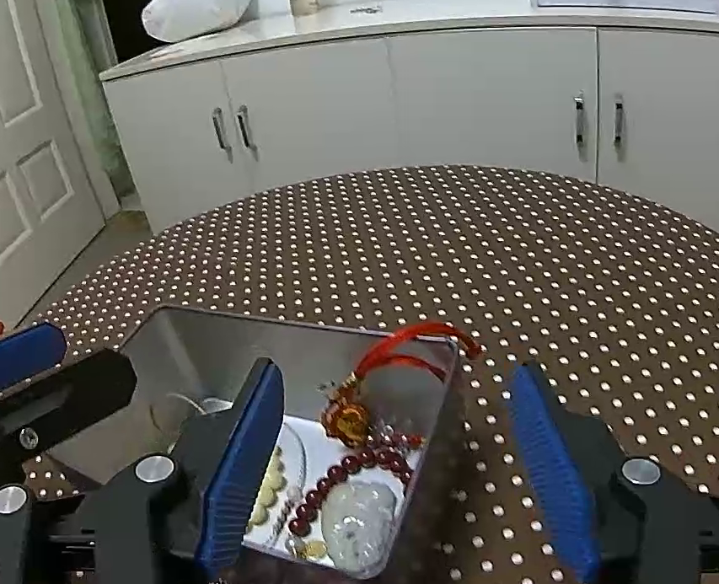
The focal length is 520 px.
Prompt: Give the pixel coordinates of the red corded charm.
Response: (347, 418)

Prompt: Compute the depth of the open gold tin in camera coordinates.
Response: I can't find the open gold tin in this picture.

